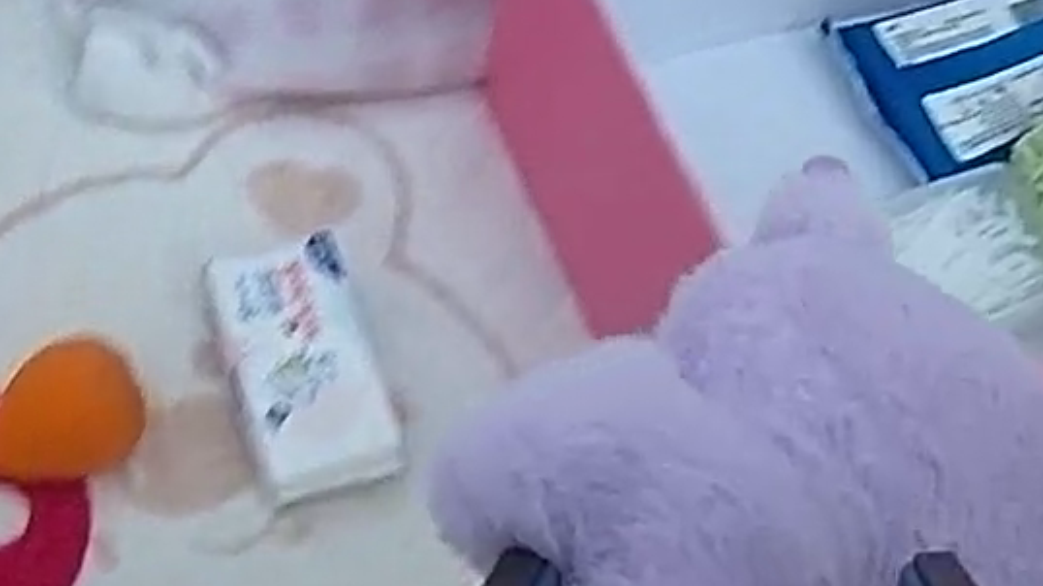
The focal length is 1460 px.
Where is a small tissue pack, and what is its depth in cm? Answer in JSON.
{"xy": [305, 373], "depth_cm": 42.7}
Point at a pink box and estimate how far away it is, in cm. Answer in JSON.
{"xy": [634, 198], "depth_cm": 41.8}
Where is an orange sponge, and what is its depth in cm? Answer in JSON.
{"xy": [63, 406], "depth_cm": 38.7}
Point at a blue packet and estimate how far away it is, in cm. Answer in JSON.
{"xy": [983, 63], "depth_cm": 57.0}
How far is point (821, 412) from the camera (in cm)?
16.9
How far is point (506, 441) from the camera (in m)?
0.157
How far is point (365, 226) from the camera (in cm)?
47.6
